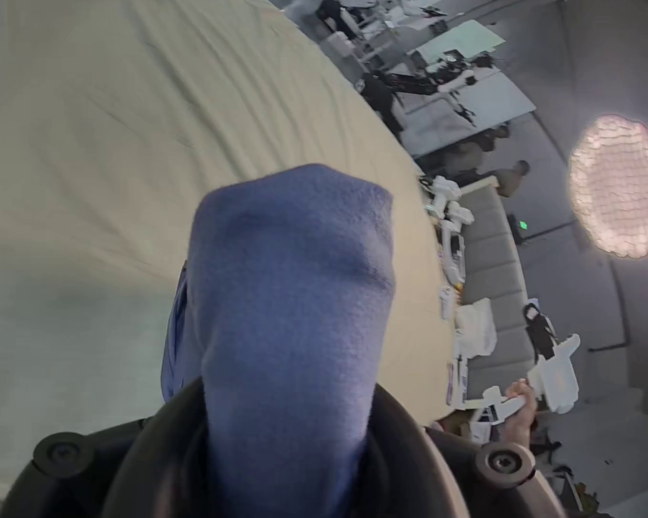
From the viewpoint of this photo, pixel (121, 127) is 0.2 meters away.
The depth of pixel (397, 49) is 3.2 meters.
Between pixel (397, 49) and pixel (121, 127), the distance is 4.5 meters.
